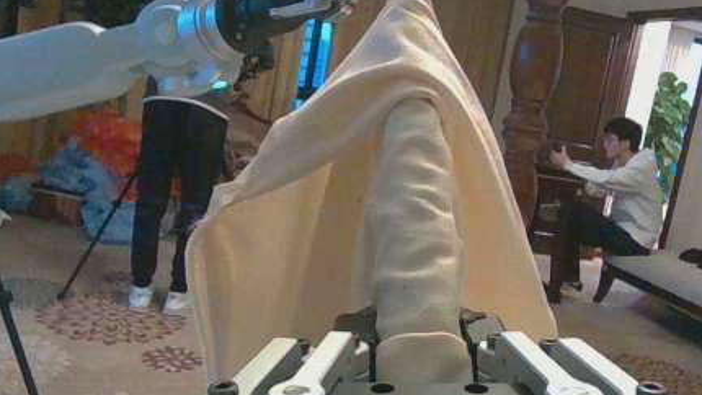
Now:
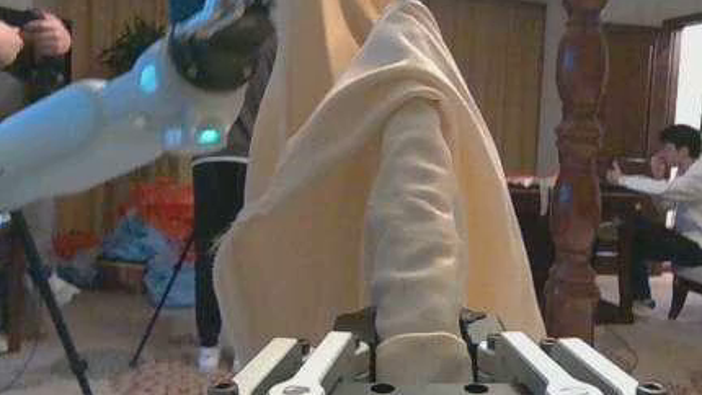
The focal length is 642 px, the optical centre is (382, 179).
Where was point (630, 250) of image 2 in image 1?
[566, 234]
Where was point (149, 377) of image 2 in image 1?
[77, 311]
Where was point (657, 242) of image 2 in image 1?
[592, 228]
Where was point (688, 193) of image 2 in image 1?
[626, 184]
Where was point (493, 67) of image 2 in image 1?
[457, 37]
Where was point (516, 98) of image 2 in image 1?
[476, 71]
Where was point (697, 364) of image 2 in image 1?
[613, 348]
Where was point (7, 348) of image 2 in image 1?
out of view
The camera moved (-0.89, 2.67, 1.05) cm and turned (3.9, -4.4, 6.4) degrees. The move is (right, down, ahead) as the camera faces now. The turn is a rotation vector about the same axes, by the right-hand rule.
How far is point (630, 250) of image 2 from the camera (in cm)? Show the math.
Same point in image 1: (566, 234)
Lens distortion: small
Without the rotation = (566, 234) rotated by (-3.9, 4.4, -6.4) degrees = (630, 256)
Shift in y = 256 − 250 = 6 px, too small to triangulate
Depth ≈ 389.2 cm
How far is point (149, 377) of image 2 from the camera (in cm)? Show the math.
Same point in image 1: (77, 311)
Lens distortion: small
Without the rotation = (77, 311) rotated by (-3.9, 4.4, -6.4) degrees = (149, 382)
Shift in y = 382 − 377 = 5 px, too small to triangulate
Depth ≈ 260.9 cm
